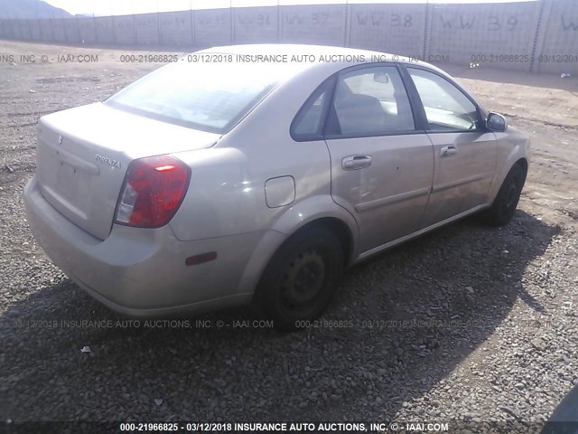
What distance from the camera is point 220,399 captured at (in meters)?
2.58

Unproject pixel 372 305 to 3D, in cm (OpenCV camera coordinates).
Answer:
(58, 61, 350)

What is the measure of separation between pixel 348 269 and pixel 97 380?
1.89 meters

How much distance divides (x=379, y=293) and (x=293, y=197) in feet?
4.07

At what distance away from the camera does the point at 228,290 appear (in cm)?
270

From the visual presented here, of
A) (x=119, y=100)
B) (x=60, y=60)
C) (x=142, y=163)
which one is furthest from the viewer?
(x=60, y=60)

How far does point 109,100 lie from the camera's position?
348 cm

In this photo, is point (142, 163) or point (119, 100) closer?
point (142, 163)

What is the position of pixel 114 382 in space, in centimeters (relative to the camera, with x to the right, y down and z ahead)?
(-91, 86, 263)

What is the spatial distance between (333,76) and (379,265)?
159 cm

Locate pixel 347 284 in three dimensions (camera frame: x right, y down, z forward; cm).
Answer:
(43, 50, 374)

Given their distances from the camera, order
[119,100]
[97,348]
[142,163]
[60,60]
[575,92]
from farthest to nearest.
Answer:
[60,60]
[575,92]
[119,100]
[97,348]
[142,163]

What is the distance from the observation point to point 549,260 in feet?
14.0

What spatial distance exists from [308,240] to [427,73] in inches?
72.5

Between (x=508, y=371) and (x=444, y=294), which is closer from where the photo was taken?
(x=508, y=371)

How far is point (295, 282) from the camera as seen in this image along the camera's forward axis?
119 inches

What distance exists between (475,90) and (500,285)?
11491 mm

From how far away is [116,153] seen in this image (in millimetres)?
2494

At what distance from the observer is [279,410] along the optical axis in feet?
8.31

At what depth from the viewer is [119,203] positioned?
244cm

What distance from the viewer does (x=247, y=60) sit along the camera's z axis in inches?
135

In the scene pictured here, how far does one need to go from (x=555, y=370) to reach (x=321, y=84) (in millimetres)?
2188

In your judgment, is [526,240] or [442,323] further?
[526,240]
